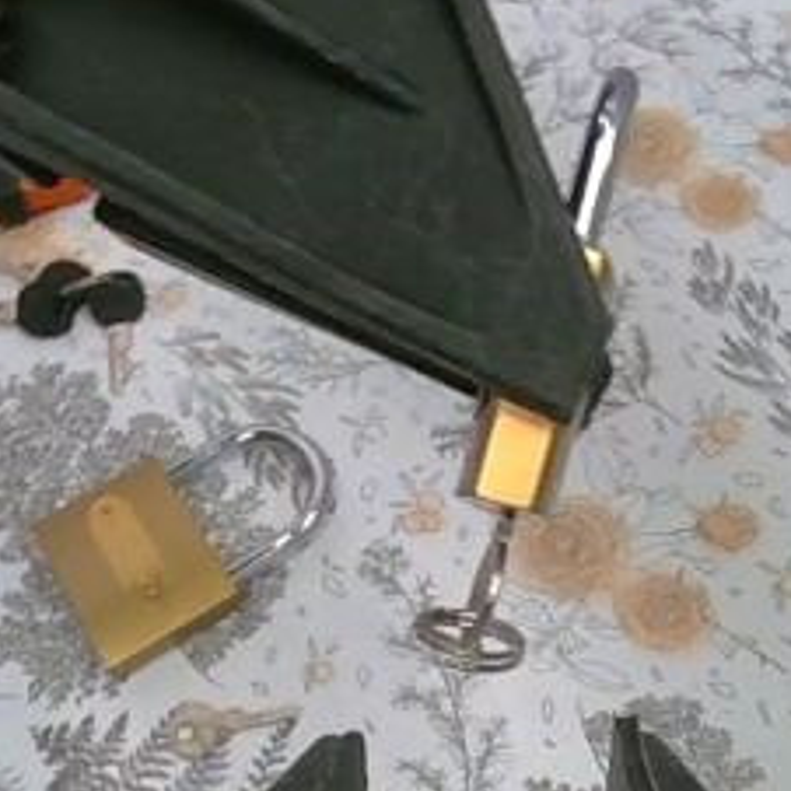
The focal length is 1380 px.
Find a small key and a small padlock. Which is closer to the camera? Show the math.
Small key: pixel (47, 309), depth: about 53.0 cm
Small padlock: pixel (145, 579), depth: about 46.4 cm
Compare the depths: 46.4 < 53.0
Answer: small padlock
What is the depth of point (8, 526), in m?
0.497
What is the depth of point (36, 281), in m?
0.535
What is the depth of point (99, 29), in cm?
14.6
